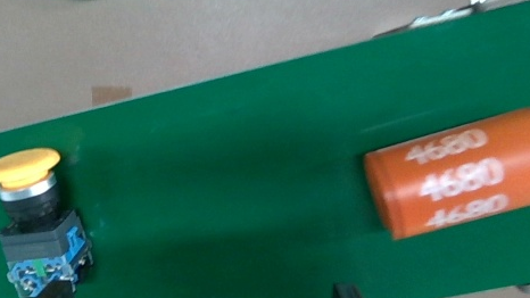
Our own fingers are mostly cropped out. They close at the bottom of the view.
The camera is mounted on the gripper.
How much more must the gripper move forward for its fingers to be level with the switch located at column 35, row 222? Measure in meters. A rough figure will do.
0.07 meters.
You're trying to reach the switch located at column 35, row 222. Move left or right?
Left.
